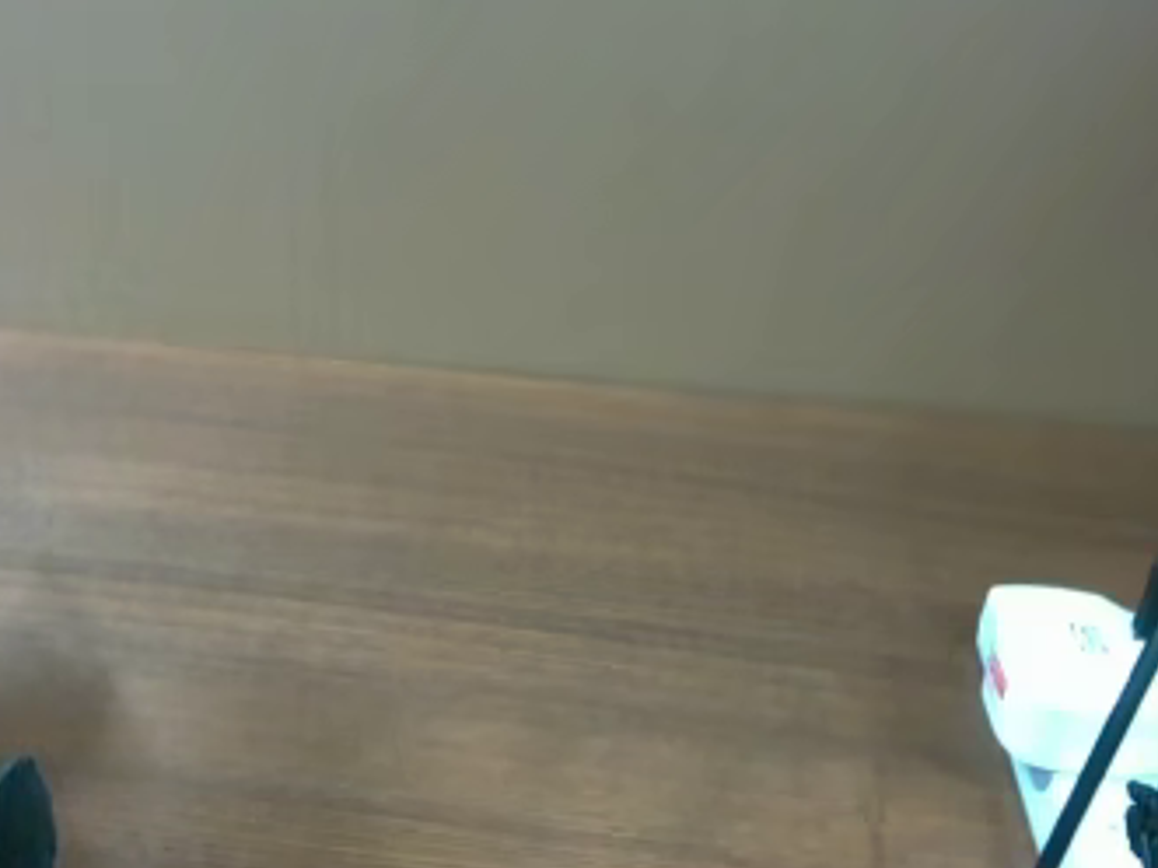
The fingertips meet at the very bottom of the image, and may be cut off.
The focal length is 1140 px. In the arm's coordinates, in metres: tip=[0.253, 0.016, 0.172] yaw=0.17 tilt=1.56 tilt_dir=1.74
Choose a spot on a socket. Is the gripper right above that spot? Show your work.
Socket: pixel (1072, 705)
Spot straight below the gripper: below the image
Gap right in the image ≈ 0.147 m
Gap up in the image ≈ 0.195 m
Image right, in the arm's axes = (cos(yaw), sin(yaw)) = (cos(0.17), sin(0.17)) = (0.986, 0.169)
Image up, in the arm's axes = (-sin(yaw), cos(yaw)) = (-0.169, 0.986)
Move = gap right × image right + gap up × image up = 0.147 × (0.986, 0.169) + 0.195 × (-0.169, 0.986) = (0.112, 0.217) m
Goal = tip + move = (0.253, 0.016) + (0.112, 0.217) = (0.365, 0.233) m
Length of the move = √(0.112² + 0.217²) = 0.244 m
Lined up (within 0.02 m)? 0.244 ≥ 0.02, so no
